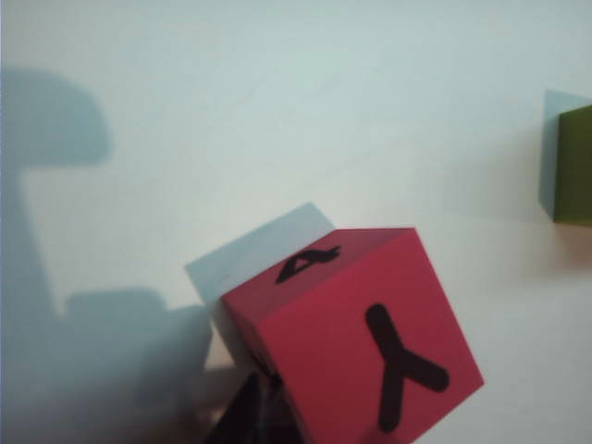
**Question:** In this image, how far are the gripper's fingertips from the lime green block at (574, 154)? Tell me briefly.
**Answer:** That's about 0.172 m.

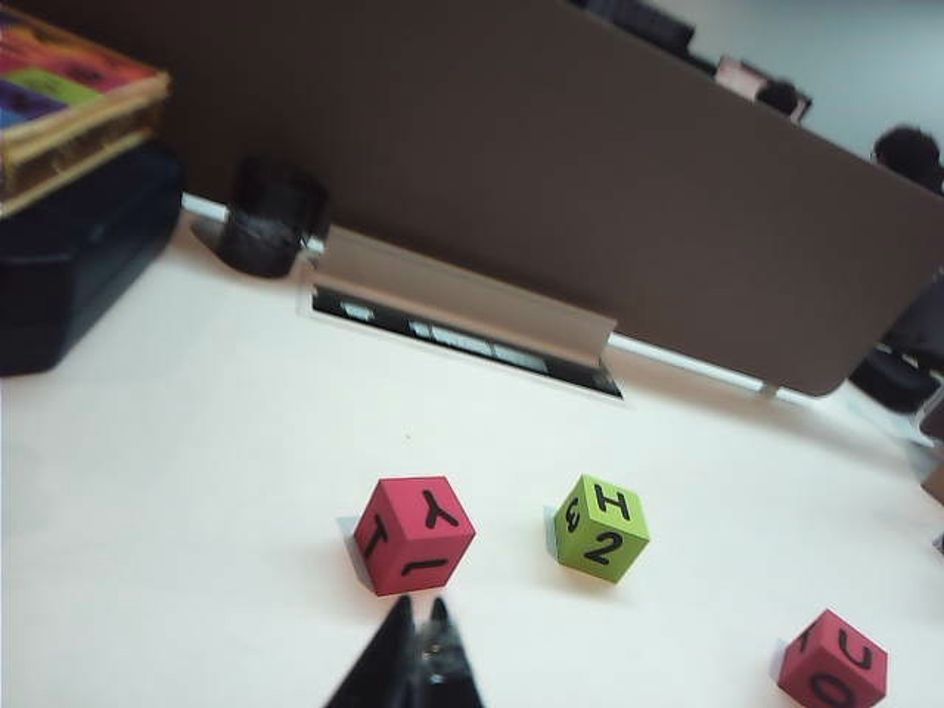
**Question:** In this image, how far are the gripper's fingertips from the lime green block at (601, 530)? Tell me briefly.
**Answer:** That's about 0.411 m.

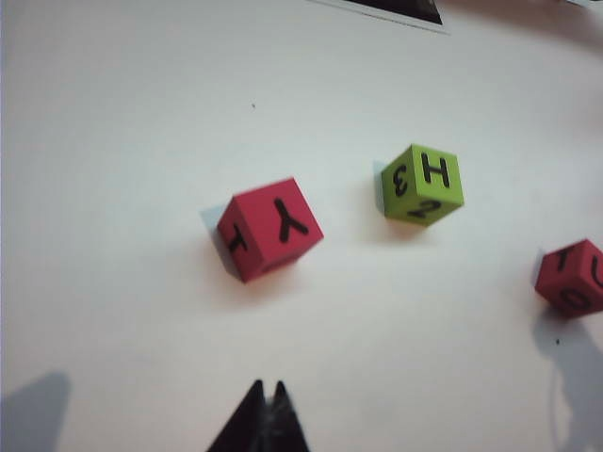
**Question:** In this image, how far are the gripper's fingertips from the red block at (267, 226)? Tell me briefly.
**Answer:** That's about 0.195 m.

